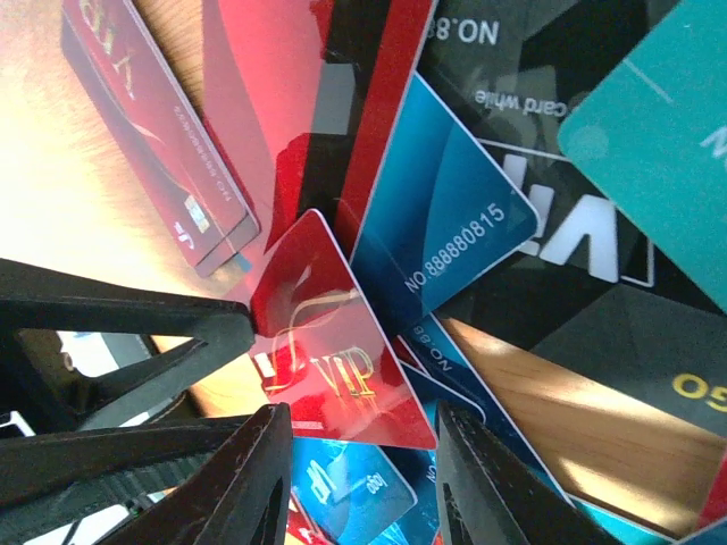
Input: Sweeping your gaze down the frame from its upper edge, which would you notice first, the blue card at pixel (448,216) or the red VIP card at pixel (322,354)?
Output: the blue card
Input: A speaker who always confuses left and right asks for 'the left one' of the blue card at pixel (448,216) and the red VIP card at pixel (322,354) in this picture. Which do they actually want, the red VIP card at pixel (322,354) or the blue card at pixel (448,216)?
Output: the blue card
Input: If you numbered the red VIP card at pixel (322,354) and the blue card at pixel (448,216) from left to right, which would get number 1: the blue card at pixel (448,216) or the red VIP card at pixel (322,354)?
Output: the red VIP card
